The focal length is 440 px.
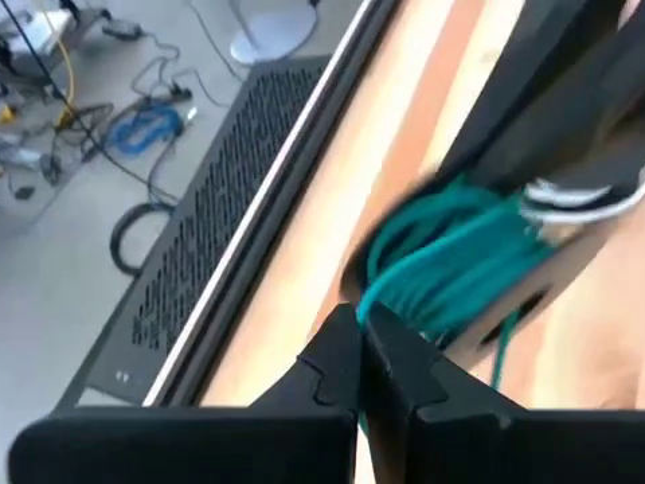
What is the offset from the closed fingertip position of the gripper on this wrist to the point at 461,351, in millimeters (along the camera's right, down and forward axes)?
(29, 11, 12)

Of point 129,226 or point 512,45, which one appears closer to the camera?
point 512,45

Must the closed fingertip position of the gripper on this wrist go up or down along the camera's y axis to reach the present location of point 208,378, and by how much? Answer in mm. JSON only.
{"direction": "down", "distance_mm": 70}

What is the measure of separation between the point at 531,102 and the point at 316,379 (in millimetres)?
85

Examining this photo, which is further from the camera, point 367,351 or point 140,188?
point 140,188

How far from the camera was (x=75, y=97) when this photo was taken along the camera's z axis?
86.28 inches

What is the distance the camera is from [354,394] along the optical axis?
61 mm

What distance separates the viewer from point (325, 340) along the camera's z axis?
7.9 centimetres

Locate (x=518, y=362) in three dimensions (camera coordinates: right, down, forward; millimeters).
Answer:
(104, 64, 231)

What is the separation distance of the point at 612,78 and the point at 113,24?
2.78 meters

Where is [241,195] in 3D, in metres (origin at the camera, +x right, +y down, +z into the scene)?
(-0.117, -0.066, 0.623)

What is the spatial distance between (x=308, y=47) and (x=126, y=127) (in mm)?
844

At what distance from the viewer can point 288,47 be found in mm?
1762

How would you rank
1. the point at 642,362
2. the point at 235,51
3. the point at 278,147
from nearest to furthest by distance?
the point at 642,362
the point at 278,147
the point at 235,51

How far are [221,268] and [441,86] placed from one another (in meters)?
0.22

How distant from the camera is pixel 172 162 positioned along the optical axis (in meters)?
1.65

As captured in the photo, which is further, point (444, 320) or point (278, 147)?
point (278, 147)

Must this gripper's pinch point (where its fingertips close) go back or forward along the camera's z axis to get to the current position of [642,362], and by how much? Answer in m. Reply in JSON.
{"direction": "forward", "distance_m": 0.103}

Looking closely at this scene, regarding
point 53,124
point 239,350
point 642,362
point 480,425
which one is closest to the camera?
point 480,425

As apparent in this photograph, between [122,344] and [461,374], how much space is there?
22.79 inches

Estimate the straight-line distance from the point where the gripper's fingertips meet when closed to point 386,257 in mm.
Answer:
19

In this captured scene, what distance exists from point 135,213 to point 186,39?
1009mm

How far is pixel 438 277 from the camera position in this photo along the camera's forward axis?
113mm

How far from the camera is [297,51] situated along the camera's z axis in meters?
1.75

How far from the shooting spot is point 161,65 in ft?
6.74

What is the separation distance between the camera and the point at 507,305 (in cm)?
11.7

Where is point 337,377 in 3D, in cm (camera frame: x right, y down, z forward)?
(0.2, 2.1, 6.6)
